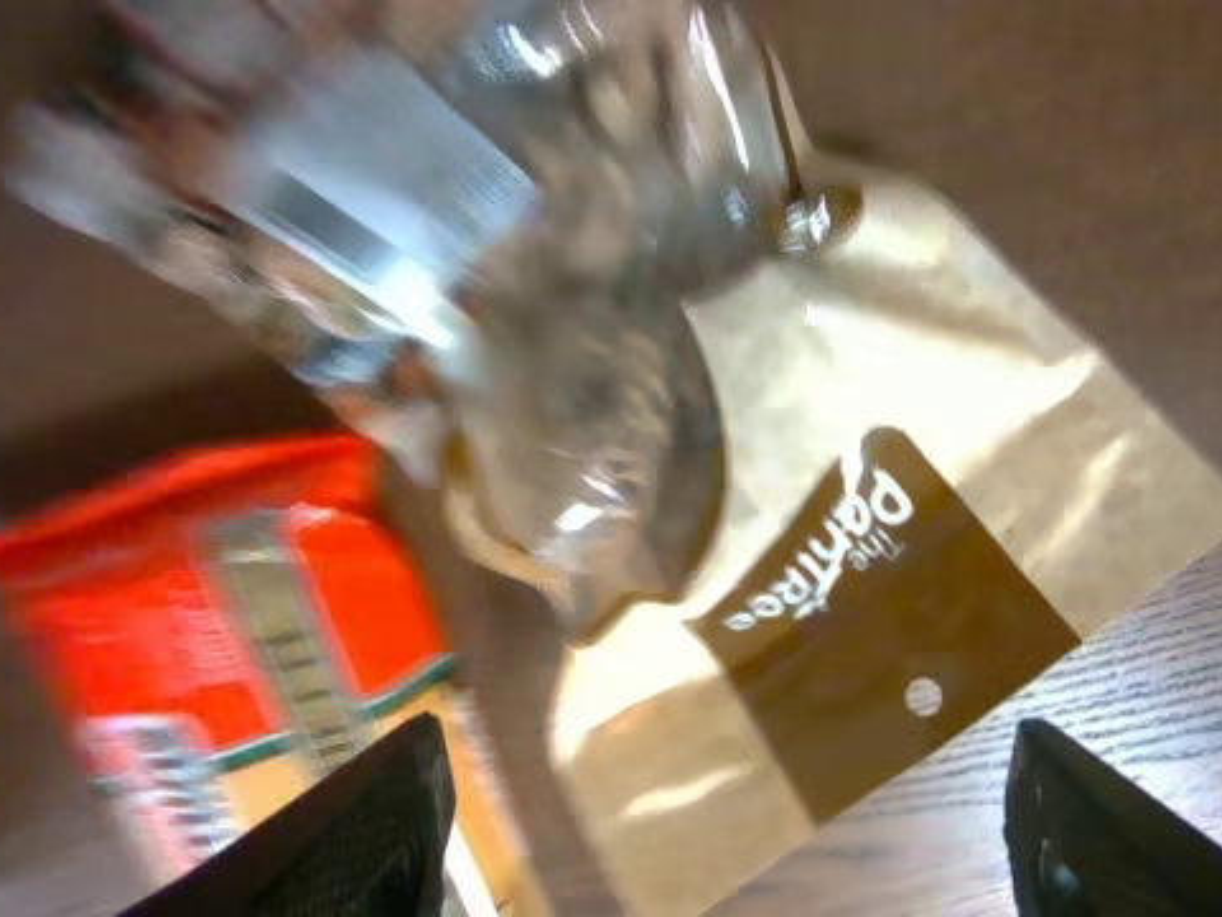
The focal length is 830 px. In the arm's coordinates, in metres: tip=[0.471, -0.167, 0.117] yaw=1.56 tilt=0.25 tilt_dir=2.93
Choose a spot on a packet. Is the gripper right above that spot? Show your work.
Packet: pixel (225, 627)
Where the gripper would land: (708, 506)
Offset right in the image ≈ -0.108 m
Offset up in the image ≈ -0.019 m
Image right, in the arm's axes = (cos(yaw), sin(yaw)) = (cos(1.56), sin(1.56)) = (0.011, 1.000)
Image up, in the arm's axes = (-sin(yaw), cos(yaw)) = (-1.000, 0.011)
Move = offset right · image right + offset up · image up = -0.108 · (0.011, 1.000) + (-0.019) · (-1.000, 0.011) = (0.018, -0.108) m
Goal = tip + move = (0.471, -0.167) + (0.018, -0.108) = (0.489, -0.275) m
Distance to move = √(0.018² + (-0.108)²) = 0.109 m
Lined up (within 0.02 m)? 0.109 ≥ 0.02, so no
